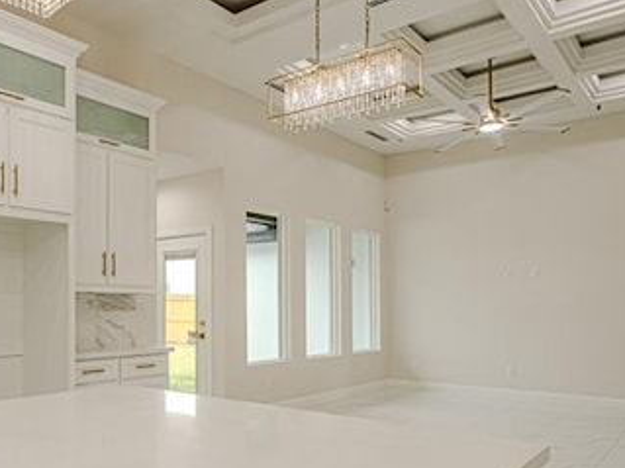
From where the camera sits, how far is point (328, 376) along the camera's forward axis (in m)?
7.48

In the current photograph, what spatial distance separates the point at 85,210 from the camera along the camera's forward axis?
4.09m

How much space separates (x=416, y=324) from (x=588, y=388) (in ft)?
6.98

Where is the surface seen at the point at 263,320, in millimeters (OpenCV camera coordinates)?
(-570, 973, 6898)

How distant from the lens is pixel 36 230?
3.86 metres

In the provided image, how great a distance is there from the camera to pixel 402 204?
9.12 m

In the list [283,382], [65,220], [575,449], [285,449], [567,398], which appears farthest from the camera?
[567,398]

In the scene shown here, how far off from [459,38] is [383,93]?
2524mm

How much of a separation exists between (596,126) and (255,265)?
4.24 m

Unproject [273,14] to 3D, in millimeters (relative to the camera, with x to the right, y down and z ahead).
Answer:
(-333, -1694, 4921)

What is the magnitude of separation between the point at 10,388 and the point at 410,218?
249 inches

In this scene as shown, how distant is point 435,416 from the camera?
678 centimetres

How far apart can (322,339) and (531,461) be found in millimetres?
6369

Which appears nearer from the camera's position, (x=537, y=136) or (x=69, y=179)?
(x=69, y=179)

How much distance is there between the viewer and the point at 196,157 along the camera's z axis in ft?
18.8

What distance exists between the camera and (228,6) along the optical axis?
5.01 metres

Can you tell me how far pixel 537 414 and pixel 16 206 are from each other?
607cm

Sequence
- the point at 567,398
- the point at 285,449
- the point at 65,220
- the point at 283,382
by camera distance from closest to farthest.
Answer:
the point at 285,449
the point at 65,220
the point at 283,382
the point at 567,398

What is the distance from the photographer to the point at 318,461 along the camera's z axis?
133cm

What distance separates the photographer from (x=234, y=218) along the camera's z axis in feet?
20.1

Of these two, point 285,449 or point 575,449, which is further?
point 575,449

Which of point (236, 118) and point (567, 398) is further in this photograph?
point (567, 398)

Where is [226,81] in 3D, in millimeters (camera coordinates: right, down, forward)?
(-868, -1488, 6080)
